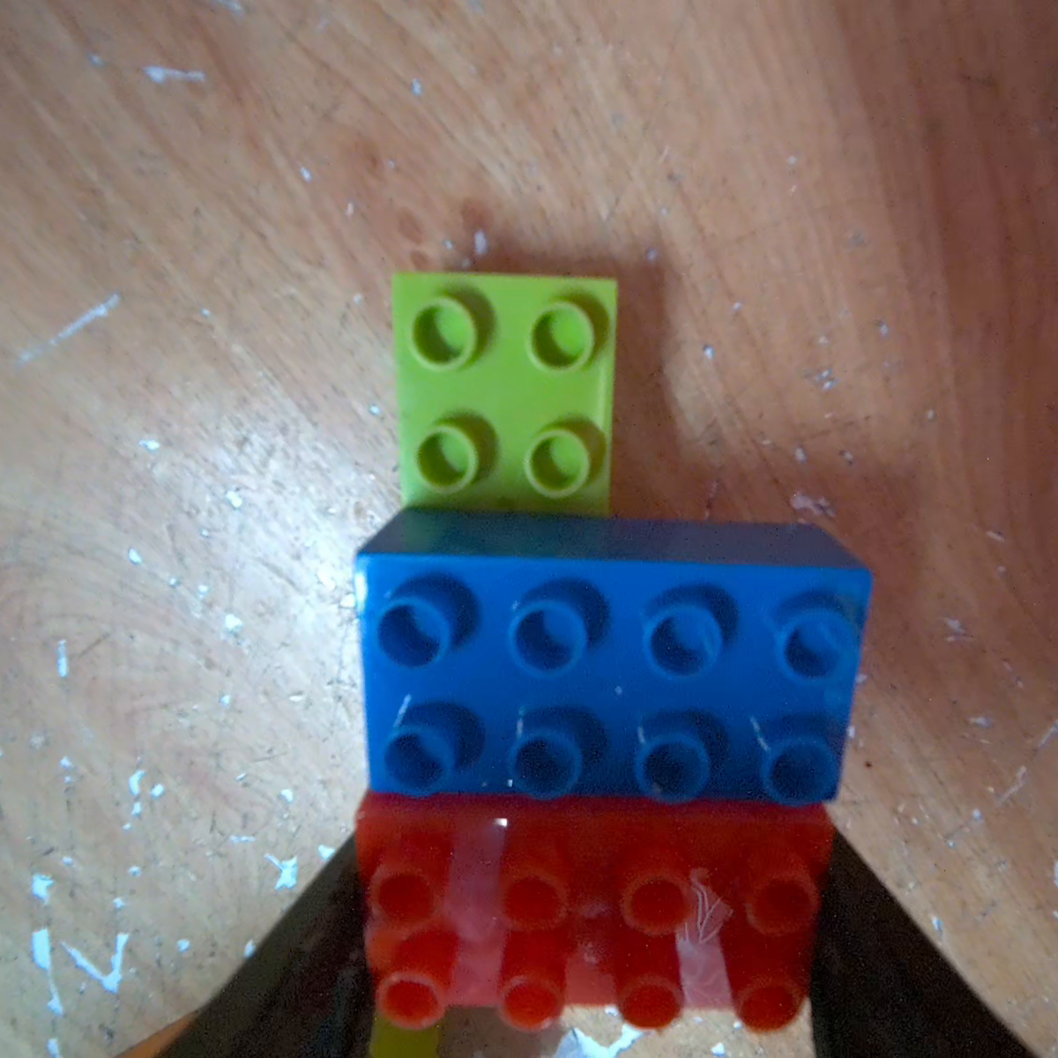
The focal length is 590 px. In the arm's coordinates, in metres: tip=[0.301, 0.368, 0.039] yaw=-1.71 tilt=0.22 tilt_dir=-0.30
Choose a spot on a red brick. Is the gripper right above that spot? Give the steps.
Red brick: at (592, 954)
Where the gripper would land: (600, 857)
Error right in the picture ≈ -0.002 m
Error up in the picture ≈ 0.001 m
Picture right, in the arm's axes = (cos(yaw), sin(yaw)) = (cos(-1.71), sin(-1.71)) = (-0.139, -0.990)
Picture up, in the arm's axes = (-sin(yaw), cos(yaw)) = (0.990, -0.139)
Move = error right * picture right + error up * picture up = -0.002 * (-0.139, -0.990) + 0.001 * (0.990, -0.139) = (0.001, 0.002) m
New position = tip + move = (0.301, 0.368) + (0.001, 0.002) = (0.302, 0.370) m
Distance to move = sqrt(0.001^2 + 0.002^2) = 0.002 m
Lined up (within 0.02 m)? 0.002 < 0.02, so yes
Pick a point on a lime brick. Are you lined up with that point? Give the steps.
Lime brick: at (508, 394)
Where the gripper would land: (600, 857)
Error right in the picture ≈ -0.014 m
Error up in the picture ≈ 0.068 m
Picture right, in the arm's axes = (cos(yaw), sin(yaw)) = (cos(-1.71), sin(-1.71)) = (-0.139, -0.990)
Picture up, in the arm's axes = (-sin(yaw), cos(yaw)) = (0.990, -0.139)
Move = error right * picture right + error up * picture up = -0.014 * (-0.139, -0.990) + 0.068 * (0.990, -0.139) = (0.069, 0.004) m
New position = tip + move = (0.301, 0.368) + (0.069, 0.004) = (0.370, 0.372) m
Distance to move = sqrt(0.069^2 + 0.004^2) = 0.069 m
Lined up (within 0.02 m)? 0.069 >= 0.02, so no
